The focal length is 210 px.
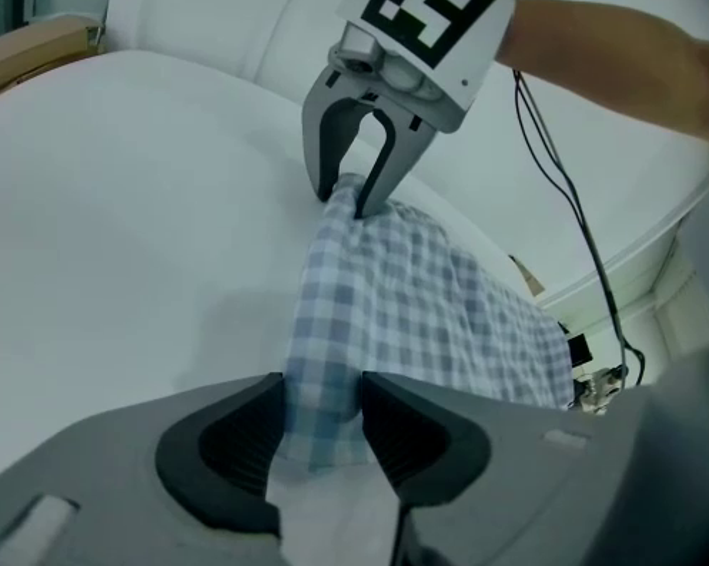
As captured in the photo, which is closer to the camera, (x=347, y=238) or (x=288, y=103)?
(x=347, y=238)

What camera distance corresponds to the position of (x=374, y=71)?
109 mm

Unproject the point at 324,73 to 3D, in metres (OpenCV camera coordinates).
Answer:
(-0.017, -0.156, 0.119)

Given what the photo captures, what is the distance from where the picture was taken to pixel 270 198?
0.16 m

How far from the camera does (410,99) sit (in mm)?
116

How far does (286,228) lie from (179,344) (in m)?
0.10

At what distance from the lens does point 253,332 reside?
0.346 ft

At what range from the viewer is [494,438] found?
45 millimetres

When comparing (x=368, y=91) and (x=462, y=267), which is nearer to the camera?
(x=368, y=91)

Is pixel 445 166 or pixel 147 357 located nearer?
pixel 147 357

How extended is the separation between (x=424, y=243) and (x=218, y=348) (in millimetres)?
166

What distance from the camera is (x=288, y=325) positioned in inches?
4.66

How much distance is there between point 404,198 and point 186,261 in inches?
11.84

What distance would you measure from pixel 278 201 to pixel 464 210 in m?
0.66

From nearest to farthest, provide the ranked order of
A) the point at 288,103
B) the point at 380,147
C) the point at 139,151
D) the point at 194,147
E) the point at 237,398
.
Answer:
the point at 237,398 < the point at 139,151 < the point at 194,147 < the point at 288,103 < the point at 380,147

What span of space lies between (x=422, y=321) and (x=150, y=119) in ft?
1.01

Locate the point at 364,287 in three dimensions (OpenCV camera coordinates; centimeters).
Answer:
(0.6, 0.3, 13.0)

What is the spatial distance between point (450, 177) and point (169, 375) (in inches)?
26.57

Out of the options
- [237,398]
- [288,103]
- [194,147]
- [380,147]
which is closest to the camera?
[237,398]

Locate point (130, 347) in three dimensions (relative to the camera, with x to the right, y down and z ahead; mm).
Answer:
(-100, 32, 66)

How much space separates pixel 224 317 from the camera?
3.93 inches

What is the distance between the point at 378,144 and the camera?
1.450 feet

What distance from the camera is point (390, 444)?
0.253 ft
